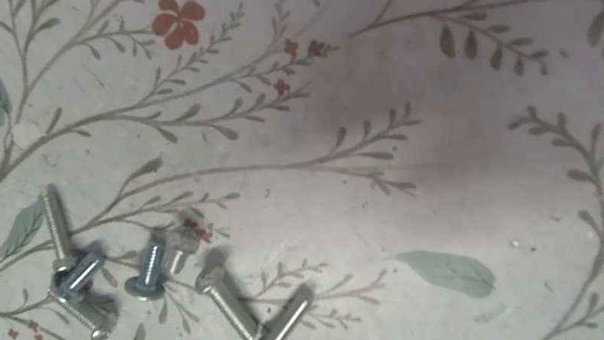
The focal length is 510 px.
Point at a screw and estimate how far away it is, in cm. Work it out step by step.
Location: (214, 285)
Edges: (203, 271), (258, 331)
Size in pixels = √((258 − 203)² + (331 − 271)²) = 81 px
True size ≈ 2.4 cm
Distance = focal length × true size ÷ size in pixels = 510 × 2.4 ÷ 81 = 15.1 cm
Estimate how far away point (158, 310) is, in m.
0.161
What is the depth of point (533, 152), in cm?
12.3
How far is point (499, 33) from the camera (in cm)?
11.9
